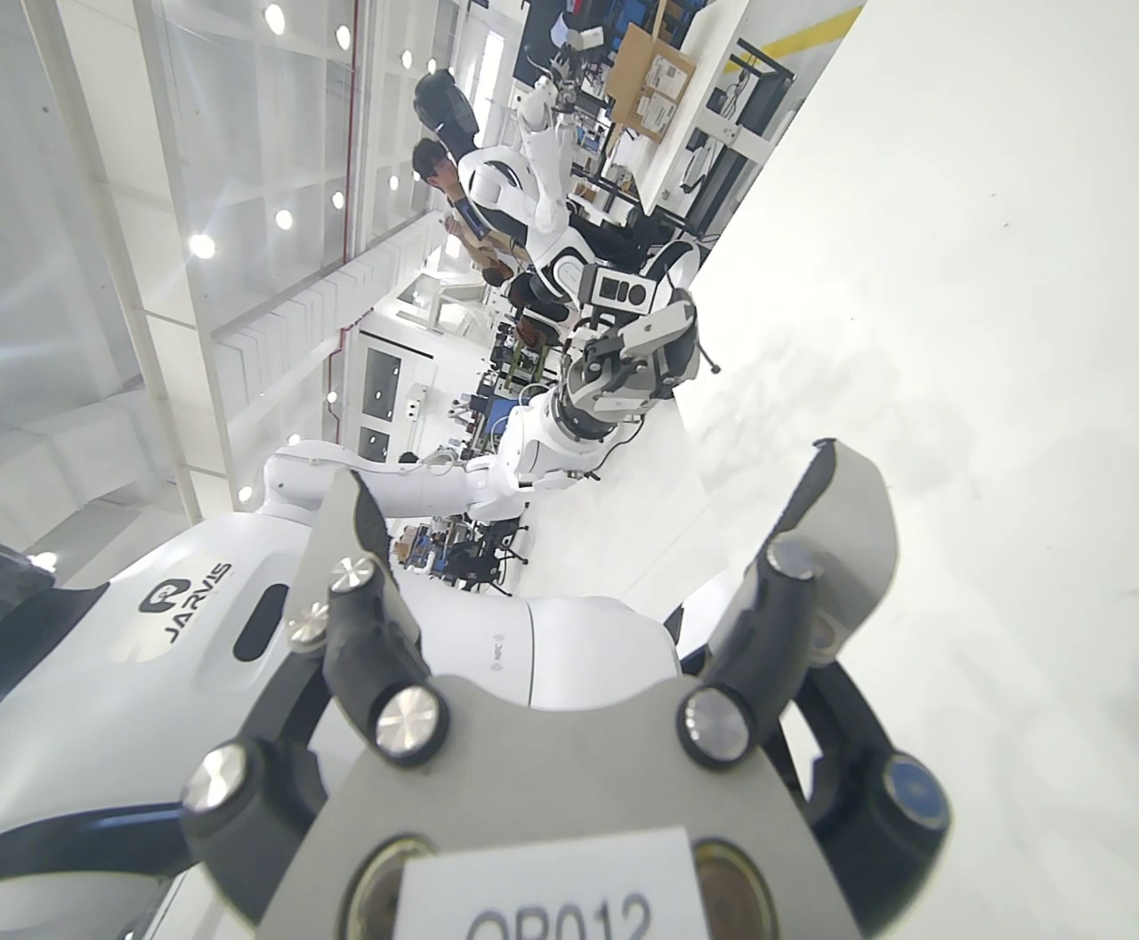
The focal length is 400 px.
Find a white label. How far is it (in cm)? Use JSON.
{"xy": [630, 886], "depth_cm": 4.4}
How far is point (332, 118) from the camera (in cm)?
411.6
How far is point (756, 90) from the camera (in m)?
2.04
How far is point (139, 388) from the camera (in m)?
3.35
